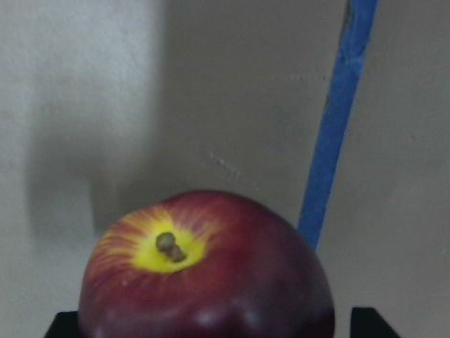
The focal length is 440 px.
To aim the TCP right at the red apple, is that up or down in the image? Up.
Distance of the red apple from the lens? About 12.5 centimeters.
